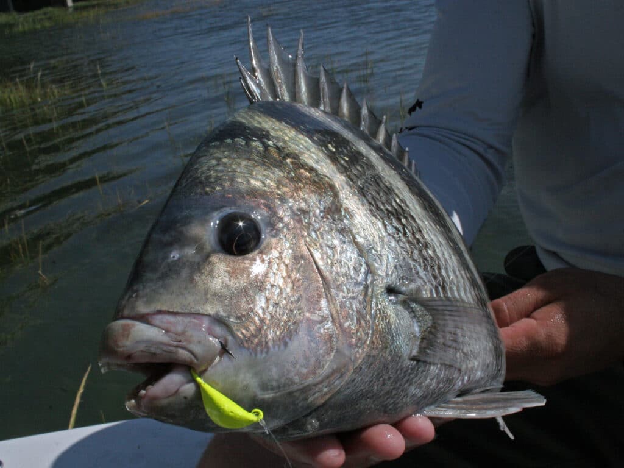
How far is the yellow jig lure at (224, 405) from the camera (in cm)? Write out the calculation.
Endpoints: (191, 373), (263, 415)
Actual size ≈ 3.9 cm
Size in the image = √((263 - 191)² + (415 - 373)²) = 83 px
Focal length ≈ 540 px
Distance from the camera = focal length × actual size / size in the image = 540 × 3.9 / 83 = 25.4 cm
